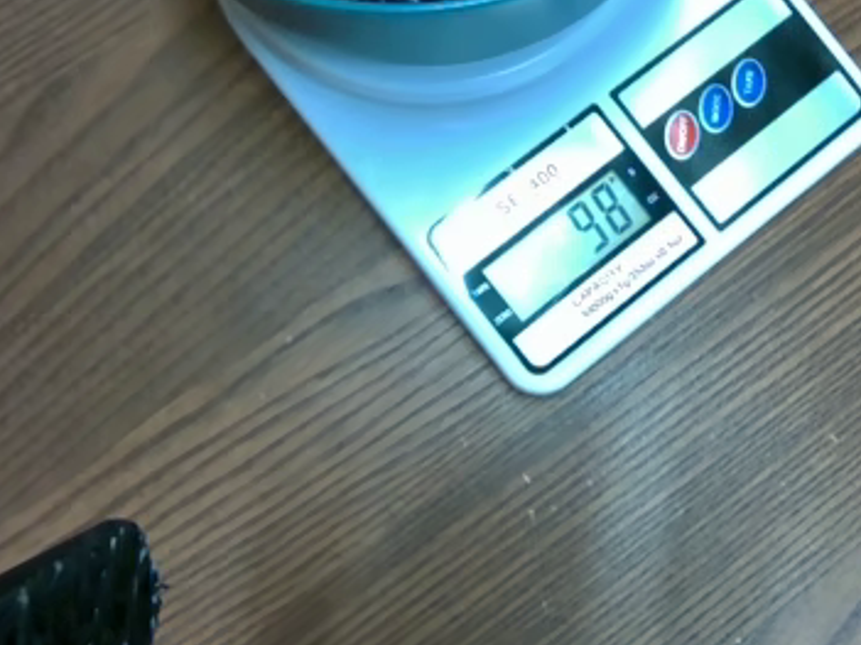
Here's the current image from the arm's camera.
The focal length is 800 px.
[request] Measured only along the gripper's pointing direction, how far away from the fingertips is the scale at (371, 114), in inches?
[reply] The scale at (371, 114): 6.8 inches.
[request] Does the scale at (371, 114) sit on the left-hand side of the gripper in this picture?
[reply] Yes
